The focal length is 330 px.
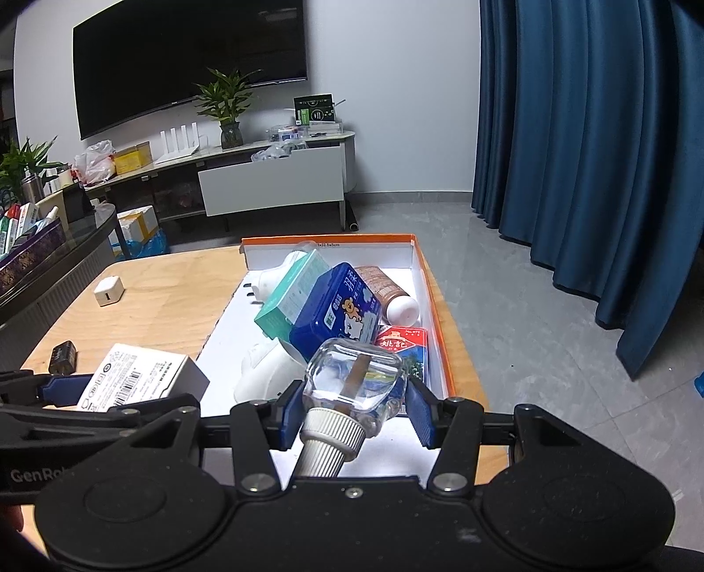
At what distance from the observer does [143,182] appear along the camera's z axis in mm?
1252

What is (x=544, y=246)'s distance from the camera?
1163mm

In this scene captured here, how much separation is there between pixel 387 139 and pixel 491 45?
787mm

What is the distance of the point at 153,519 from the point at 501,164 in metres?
1.648

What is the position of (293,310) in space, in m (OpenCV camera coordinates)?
(-0.048, 0.001, 0.256)

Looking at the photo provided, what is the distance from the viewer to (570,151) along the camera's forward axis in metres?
0.898

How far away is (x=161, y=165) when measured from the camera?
1269 millimetres

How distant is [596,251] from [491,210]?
26.08 inches

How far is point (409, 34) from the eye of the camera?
4.002 ft

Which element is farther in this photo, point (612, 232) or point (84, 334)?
point (612, 232)

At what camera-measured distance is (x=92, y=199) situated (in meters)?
1.205

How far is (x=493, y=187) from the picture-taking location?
1424mm

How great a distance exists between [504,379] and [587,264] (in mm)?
598

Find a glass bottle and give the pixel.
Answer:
(357, 379)

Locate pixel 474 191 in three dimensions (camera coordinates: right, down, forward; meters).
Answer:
(0.666, -0.650, 1.650)

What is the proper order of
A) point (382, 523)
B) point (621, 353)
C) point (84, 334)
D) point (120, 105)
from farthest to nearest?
1. point (120, 105)
2. point (621, 353)
3. point (84, 334)
4. point (382, 523)

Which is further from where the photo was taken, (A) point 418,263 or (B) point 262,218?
(B) point 262,218

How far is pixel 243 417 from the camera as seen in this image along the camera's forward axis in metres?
0.088
